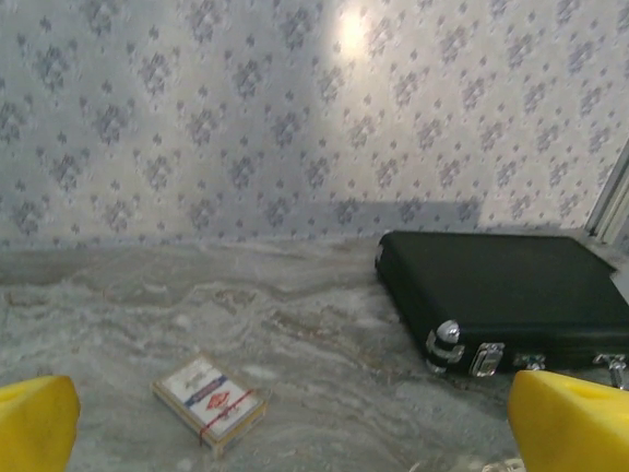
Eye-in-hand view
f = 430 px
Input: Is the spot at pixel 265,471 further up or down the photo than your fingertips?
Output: down
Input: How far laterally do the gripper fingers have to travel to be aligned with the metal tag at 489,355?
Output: right by 0.20 m
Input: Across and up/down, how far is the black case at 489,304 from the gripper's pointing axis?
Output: right by 0.21 m; down by 0.19 m
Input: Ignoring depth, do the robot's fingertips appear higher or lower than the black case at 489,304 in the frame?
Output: lower
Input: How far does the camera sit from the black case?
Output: 0.45 m
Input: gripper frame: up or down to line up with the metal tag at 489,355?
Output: down
